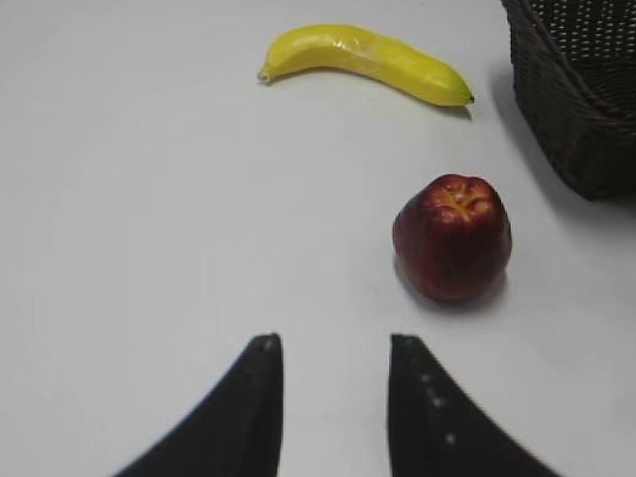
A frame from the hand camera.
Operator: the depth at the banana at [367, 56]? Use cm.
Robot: approximately 50.2 centimetres
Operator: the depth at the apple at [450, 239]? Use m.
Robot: approximately 0.333 metres
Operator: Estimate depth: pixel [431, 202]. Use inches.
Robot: approximately 13.4 inches
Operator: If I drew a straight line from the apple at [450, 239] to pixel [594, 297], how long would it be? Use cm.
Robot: approximately 11.3 centimetres
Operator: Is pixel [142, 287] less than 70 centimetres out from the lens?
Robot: yes
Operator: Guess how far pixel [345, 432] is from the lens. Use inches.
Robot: approximately 13.1 inches
